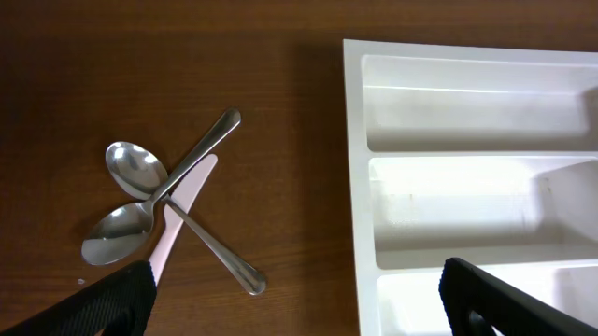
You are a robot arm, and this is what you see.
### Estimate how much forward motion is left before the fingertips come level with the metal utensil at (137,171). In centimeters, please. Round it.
18

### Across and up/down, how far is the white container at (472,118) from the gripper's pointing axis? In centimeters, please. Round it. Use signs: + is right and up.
+20, -3

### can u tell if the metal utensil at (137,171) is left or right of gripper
left

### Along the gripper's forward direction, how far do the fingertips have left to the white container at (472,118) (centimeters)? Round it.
27

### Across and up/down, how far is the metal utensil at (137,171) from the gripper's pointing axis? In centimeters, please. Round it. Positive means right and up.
-15, -5

